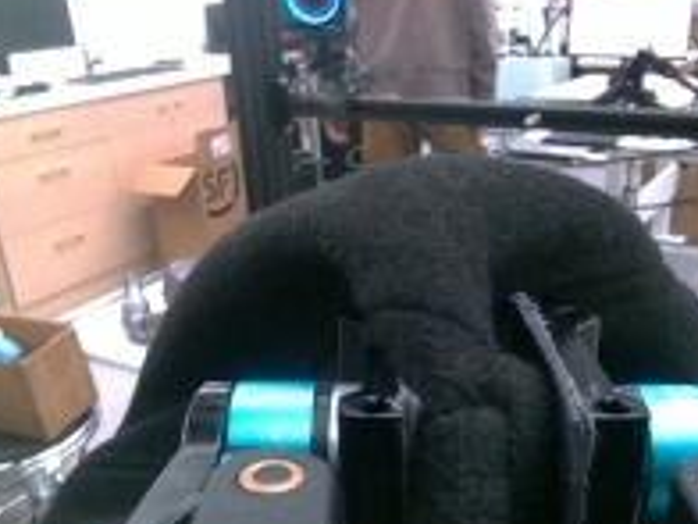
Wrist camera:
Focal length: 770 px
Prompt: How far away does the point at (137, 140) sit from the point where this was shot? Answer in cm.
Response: 330

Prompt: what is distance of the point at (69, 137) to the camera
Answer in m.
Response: 3.03

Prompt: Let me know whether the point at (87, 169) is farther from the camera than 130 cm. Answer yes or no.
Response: yes

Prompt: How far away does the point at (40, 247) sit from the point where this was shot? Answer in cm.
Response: 299

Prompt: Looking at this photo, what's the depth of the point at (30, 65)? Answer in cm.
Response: 328

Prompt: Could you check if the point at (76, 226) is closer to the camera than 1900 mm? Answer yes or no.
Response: no

